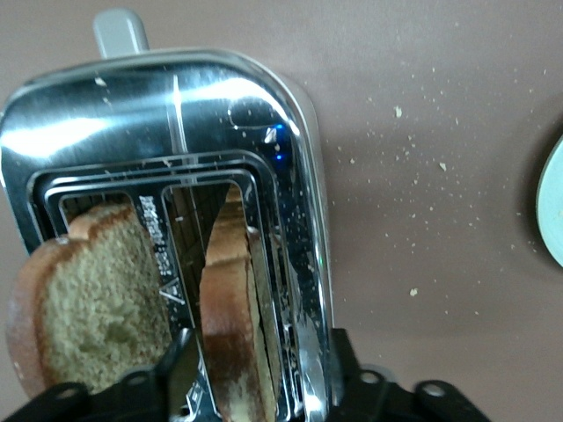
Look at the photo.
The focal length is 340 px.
What's the range from the camera to pixel (525, 32)?
27.3 cm
How long would a straight line from pixel (46, 399) to pixel (320, 63) be?
28.7 cm
Camera-to-pixel (320, 63) range?
29.4 cm
Find the depth of pixel (524, 205).
31.5 cm
Work out which of pixel (403, 393) and pixel (175, 249) is closer to the camera.
pixel (403, 393)
Estimate the real-world distance between pixel (175, 249) and pixel (524, 205).
31.7 cm
Does the camera see pixel (46, 399) at a greater distance than pixel (516, 194)? True or false?
false
